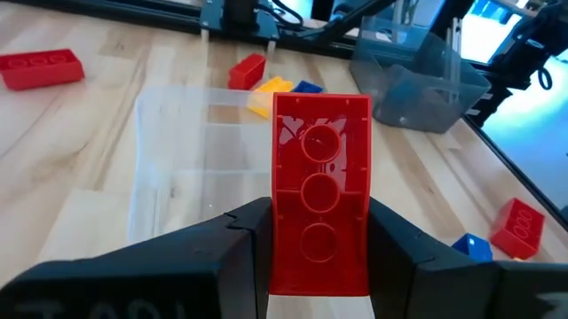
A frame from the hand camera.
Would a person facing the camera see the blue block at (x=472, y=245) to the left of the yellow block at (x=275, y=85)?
yes

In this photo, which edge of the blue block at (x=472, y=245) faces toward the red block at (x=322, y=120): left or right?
left

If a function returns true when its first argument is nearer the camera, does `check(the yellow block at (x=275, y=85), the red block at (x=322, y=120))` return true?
no

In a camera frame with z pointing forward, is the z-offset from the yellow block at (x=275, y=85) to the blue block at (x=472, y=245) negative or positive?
negative

